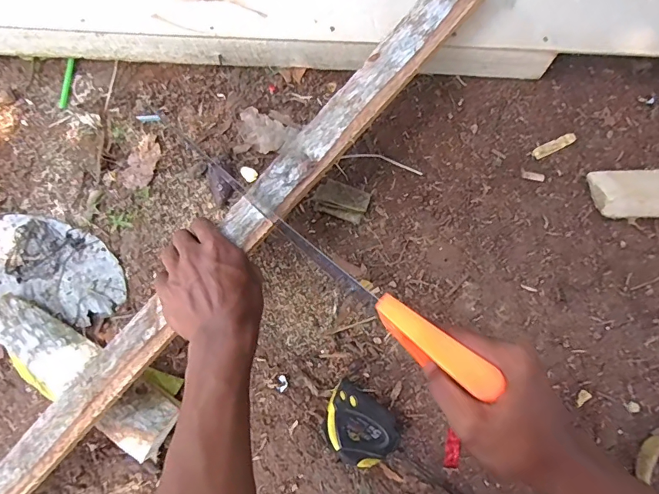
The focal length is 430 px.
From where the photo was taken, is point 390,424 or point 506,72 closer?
point 390,424

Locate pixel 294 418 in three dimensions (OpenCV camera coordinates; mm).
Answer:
(-38, 186, 472)

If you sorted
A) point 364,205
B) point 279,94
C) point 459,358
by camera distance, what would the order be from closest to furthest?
point 459,358, point 364,205, point 279,94

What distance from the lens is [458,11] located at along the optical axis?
44.1cm

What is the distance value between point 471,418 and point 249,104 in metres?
0.44

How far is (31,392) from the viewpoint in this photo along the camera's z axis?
1.597 feet

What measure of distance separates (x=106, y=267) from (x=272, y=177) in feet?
0.75

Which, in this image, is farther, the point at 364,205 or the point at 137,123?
the point at 137,123

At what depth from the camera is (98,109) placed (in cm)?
55.1

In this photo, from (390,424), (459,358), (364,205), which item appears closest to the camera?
(459,358)

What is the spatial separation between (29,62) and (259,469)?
1.887 ft

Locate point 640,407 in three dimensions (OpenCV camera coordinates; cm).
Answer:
(33.9, 17.5, 46.0)

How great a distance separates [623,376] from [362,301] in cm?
29.9

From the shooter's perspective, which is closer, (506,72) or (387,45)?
(387,45)

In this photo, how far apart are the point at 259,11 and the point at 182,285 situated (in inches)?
12.79

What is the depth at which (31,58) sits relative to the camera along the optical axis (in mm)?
567

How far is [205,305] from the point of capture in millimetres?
393

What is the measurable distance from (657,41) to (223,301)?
545 mm

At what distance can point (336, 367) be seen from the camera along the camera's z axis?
0.48m

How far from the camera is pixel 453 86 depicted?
1.743 ft

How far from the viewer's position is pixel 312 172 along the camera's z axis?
0.43m

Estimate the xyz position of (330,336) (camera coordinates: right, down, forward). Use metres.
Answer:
(0.002, 0.100, 0.484)

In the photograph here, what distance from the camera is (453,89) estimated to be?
53.0 centimetres
